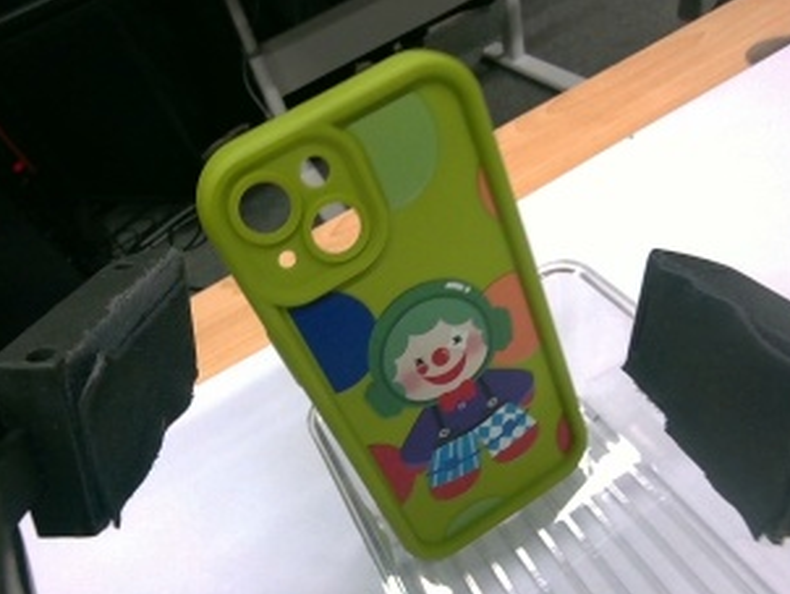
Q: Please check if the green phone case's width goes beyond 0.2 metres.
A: no
